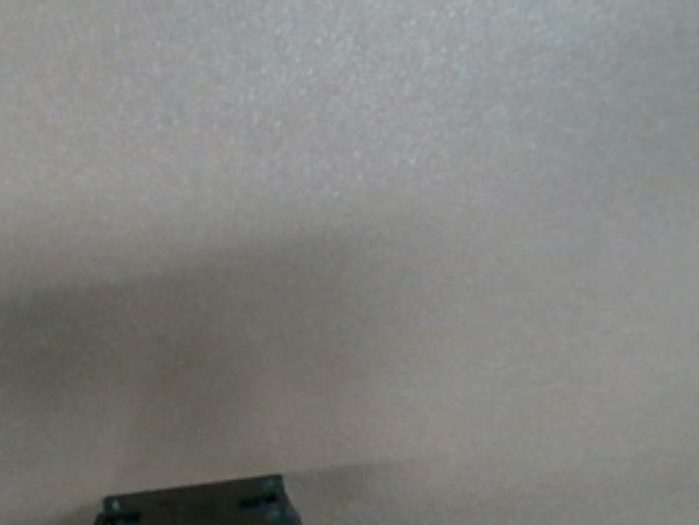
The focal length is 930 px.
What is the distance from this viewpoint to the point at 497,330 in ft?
0.529

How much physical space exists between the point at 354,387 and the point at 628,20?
0.075 m

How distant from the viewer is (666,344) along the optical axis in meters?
0.165

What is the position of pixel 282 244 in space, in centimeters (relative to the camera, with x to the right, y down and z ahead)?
(-1.1, -0.3, 15.5)

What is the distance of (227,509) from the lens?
0.485 ft

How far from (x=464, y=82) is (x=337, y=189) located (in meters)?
0.027

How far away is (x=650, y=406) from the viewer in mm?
166

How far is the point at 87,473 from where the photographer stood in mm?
155

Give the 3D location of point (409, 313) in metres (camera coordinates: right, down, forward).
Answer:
(0.010, 0.009, 0.159)

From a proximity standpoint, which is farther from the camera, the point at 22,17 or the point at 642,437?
the point at 642,437

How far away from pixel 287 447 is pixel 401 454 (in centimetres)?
2.0

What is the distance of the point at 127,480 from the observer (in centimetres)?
15.6

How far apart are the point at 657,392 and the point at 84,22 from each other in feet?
0.377

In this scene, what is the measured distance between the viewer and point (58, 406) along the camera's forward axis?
0.153 m

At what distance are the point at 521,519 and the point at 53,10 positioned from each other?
118 mm

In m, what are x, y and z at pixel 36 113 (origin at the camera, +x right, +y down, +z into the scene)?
(-0.051, -0.025, 0.147)

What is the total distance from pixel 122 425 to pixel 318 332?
3.7 centimetres

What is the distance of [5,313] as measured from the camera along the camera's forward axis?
5.91 inches

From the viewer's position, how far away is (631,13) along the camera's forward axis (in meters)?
0.158
